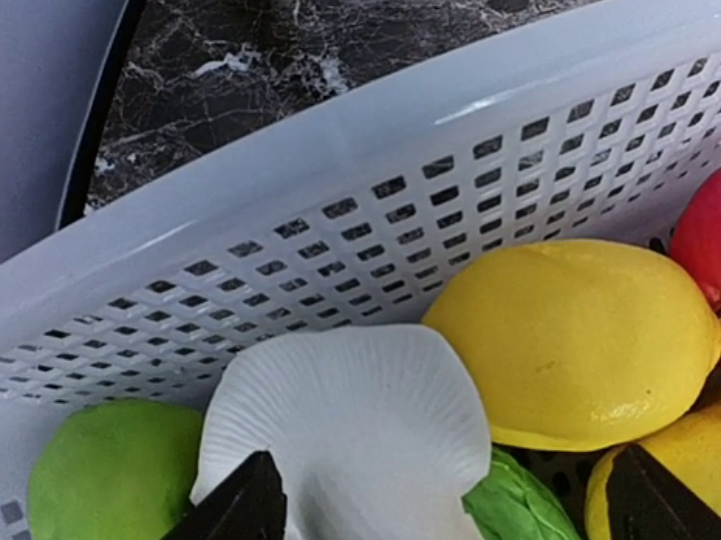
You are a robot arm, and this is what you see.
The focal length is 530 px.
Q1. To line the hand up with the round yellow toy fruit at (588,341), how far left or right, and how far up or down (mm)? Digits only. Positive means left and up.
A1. (-33, 8)

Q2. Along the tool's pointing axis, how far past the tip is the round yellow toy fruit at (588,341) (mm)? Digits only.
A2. 32

